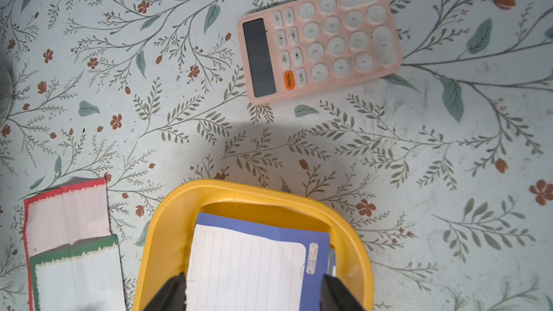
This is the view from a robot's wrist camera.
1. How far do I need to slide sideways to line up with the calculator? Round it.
About 2 inches right.
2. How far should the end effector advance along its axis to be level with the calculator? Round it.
Still 8 inches.
